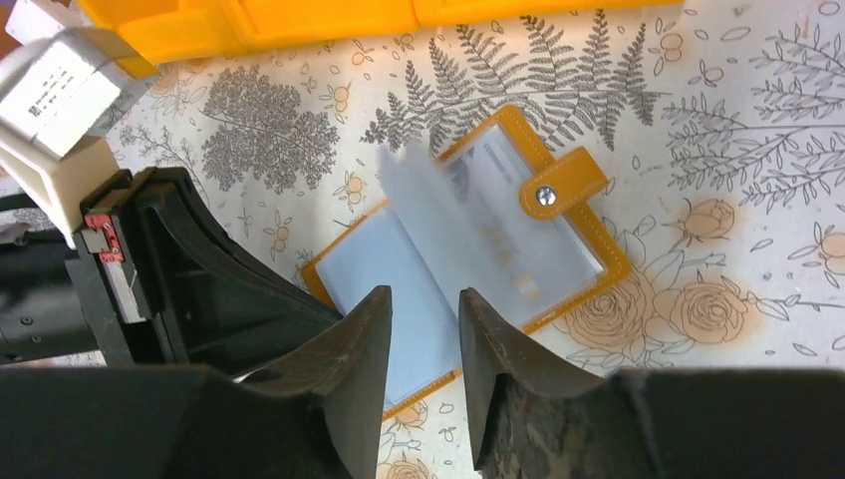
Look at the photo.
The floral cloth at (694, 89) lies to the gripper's right.
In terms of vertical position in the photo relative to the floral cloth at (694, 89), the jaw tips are further down.
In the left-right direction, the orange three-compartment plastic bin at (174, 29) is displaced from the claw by 0.16 m to the left.
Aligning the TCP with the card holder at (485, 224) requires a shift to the right.
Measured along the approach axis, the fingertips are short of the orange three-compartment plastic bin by 0.20 m.
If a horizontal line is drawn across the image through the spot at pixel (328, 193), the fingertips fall below it.
